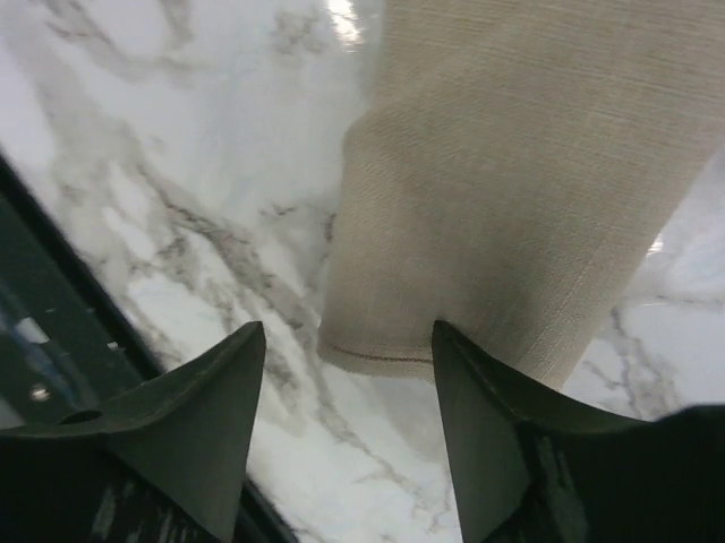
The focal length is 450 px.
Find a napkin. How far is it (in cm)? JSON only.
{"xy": [510, 181], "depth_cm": 12.9}
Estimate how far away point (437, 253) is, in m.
0.145
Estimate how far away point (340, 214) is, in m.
0.152
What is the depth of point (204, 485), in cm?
9.0
